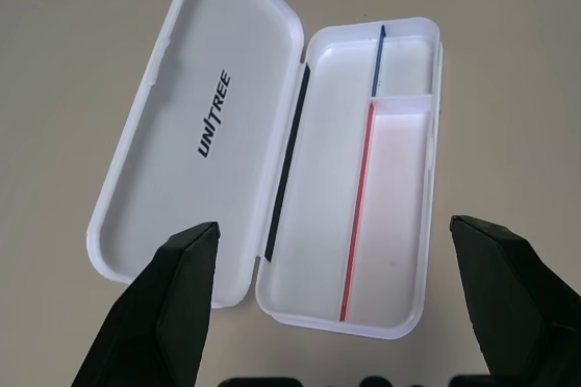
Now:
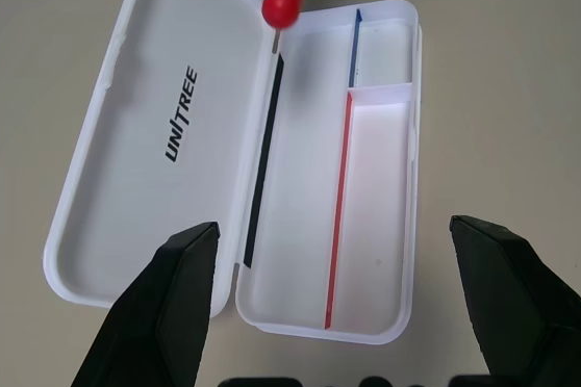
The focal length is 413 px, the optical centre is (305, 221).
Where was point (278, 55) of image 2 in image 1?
[305, 65]
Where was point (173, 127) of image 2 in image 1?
[206, 125]
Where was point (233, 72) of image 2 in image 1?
[263, 78]
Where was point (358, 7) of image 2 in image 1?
[383, 24]
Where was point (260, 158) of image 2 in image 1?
[284, 160]
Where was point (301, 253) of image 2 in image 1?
[319, 251]
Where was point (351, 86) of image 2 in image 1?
[373, 96]
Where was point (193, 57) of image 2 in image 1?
[227, 63]
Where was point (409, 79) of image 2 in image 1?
[429, 91]
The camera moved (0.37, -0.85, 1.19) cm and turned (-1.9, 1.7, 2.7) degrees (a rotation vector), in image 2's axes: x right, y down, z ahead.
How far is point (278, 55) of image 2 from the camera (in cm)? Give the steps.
Same point in image 1: (305, 65)
Lens distortion: small
Without the rotation = (305, 65) rotated by (1.9, -1.7, -2.7) degrees = (285, 49)
Parallax in x = 285 - 278 = 7 px, too small to triangulate
Estimated depth: about 26.9 cm
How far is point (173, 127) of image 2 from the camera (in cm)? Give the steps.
Same point in image 1: (206, 125)
Lens distortion: small
Without the rotation = (206, 125) rotated by (1.9, -1.7, -2.7) degrees = (187, 115)
Parallax in x = 187 - 173 = 14 px
Pixels from centre = 187 - 305 = -118 px
Depth = (focal length * move right - pixels from centre * move ahead) / parallax = (413 * 0.37 - (-118) * 1.19) / 14 = (152.81 - (-140.42)) / 14 = 293.23 / 14 = 20.9 cm
